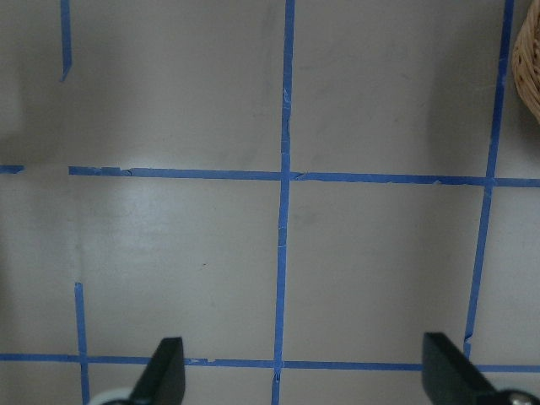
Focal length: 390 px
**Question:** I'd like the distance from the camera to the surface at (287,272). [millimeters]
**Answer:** 475 mm

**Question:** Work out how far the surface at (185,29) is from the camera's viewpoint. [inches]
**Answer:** 16.7 in

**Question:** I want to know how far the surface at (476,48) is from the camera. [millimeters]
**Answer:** 428 mm

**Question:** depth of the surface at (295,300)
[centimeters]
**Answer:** 48.1 cm

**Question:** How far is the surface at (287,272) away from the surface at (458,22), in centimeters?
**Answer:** 33.9 cm

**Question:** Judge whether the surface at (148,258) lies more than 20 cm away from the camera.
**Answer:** yes

